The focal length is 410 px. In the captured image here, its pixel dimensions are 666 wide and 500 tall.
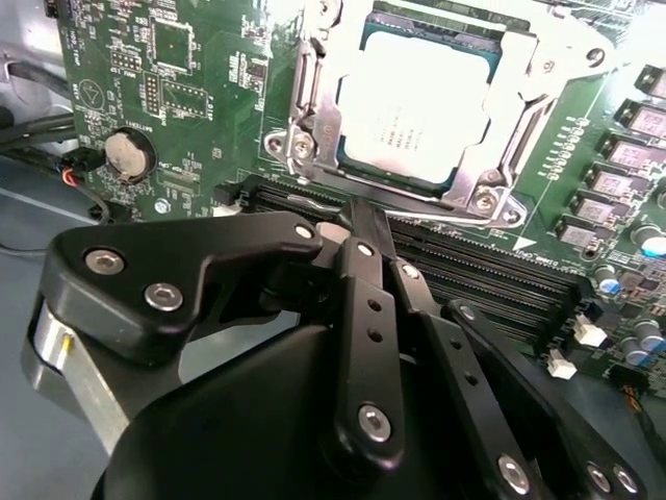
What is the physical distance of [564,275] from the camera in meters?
0.159

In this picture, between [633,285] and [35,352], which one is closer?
[35,352]

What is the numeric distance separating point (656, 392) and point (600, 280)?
7.2cm

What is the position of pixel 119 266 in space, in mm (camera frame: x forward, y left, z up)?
(75, 39, -4)

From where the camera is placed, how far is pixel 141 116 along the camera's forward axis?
0.175 m

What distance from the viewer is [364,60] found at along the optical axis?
0.433 ft

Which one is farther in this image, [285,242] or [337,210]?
[337,210]

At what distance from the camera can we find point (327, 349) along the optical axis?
0.282 ft

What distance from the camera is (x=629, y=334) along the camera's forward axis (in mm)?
166

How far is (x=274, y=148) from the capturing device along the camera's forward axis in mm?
166

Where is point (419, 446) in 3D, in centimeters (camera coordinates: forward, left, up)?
(7.4, -1.6, -3.6)

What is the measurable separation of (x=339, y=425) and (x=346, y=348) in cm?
1.8

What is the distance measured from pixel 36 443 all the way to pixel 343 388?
11.0 cm

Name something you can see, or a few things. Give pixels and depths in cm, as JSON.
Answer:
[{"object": "green motherboard", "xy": [188, 73], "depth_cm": 15.8}, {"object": "cpu", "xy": [416, 104], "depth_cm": 13.5}]

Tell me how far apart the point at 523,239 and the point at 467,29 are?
78 millimetres

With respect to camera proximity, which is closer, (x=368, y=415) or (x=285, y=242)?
(x=368, y=415)

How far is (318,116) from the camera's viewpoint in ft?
0.480

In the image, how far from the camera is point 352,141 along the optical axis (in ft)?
0.482
